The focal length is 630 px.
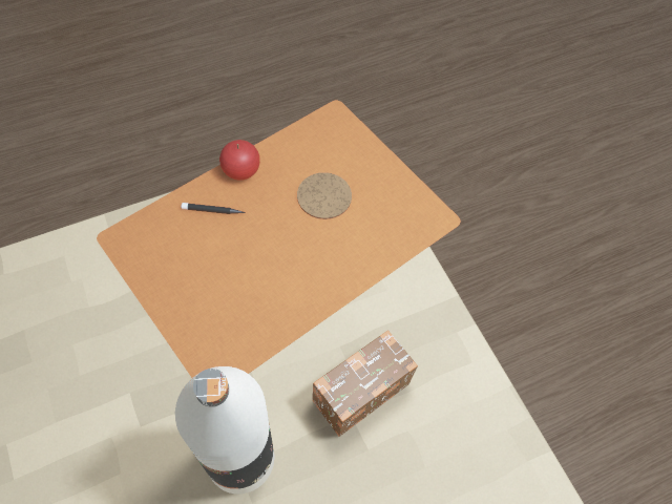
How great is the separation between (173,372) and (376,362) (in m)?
0.284

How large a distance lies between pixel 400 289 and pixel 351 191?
0.187 metres

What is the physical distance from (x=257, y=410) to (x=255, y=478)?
0.599ft

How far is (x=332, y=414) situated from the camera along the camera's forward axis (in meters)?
0.794

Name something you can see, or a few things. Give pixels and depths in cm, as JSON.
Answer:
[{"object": "bottle", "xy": [227, 427], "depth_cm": 57.7}, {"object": "pen", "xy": [209, 208], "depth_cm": 99.0}, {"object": "box", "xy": [363, 382], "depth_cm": 79.4}, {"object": "coaster", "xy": [324, 195], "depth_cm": 102.0}]

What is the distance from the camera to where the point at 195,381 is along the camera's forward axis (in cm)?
54.8

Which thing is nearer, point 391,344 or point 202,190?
point 391,344

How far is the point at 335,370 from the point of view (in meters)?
0.800

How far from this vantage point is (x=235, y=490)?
77.5 centimetres

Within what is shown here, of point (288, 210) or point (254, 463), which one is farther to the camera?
point (288, 210)

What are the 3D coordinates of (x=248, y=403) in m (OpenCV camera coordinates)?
(-0.082, 0.142, 0.592)

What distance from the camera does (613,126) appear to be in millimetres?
2093

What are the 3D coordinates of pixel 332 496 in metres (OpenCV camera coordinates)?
(-0.005, 0.310, 0.801)

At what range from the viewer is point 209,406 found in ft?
1.814

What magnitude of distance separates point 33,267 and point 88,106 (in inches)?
49.20

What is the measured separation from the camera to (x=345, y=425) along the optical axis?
0.804 metres

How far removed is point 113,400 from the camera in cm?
84.6
